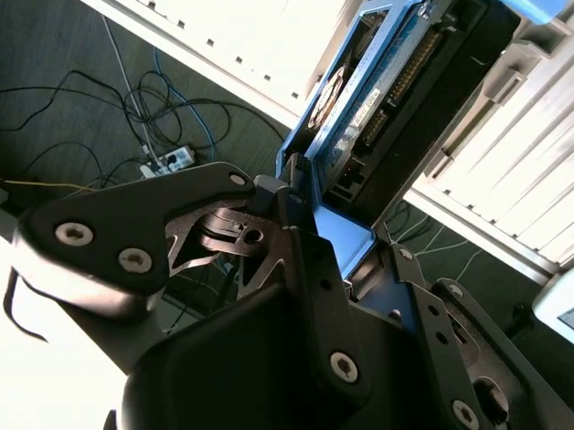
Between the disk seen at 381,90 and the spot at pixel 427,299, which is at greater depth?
disk seen at 381,90
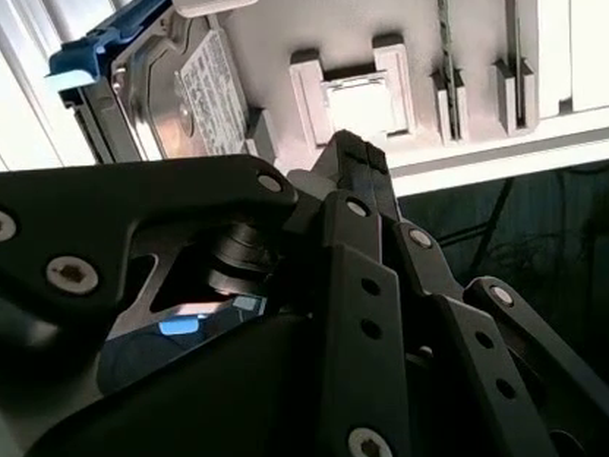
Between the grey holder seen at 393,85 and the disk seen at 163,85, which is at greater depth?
grey holder
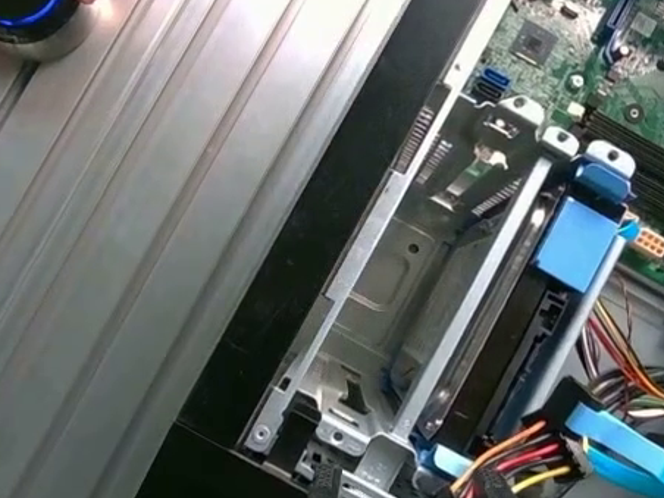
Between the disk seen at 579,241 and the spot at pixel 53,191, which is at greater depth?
spot at pixel 53,191
